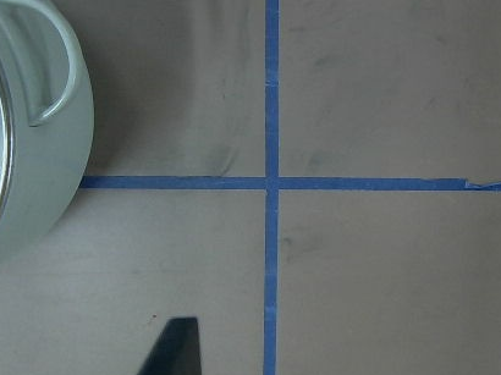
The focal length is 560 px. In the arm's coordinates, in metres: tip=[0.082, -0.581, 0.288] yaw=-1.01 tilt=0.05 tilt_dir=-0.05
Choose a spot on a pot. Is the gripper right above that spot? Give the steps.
Pot: pixel (11, 89)
Going straight down, the gripper lands at: (331, 173)
Offset right in the picture ≈ -0.172 m
Offset up in the picture ≈ 0.068 m
Picture right, in the arm's axes = (cos(yaw), sin(yaw)) = (cos(-1.01), sin(-1.01)) = (0.532, -0.847)
Picture up, in the arm's axes = (-sin(yaw), cos(yaw)) = (0.847, 0.532)
Move = offset right × picture right + offset up × picture up = -0.172 × (0.532, -0.847) + 0.068 × (0.847, 0.532) = (-0.034, 0.182) m
Goal = tip + move = (0.082, -0.581) + (-0.034, 0.182) = (0.048, -0.399) m
Length of the move = √((-0.034)² + 0.182²) = 0.185 m
Lined up (within 0.02 m)? 0.185 ≥ 0.02, so no
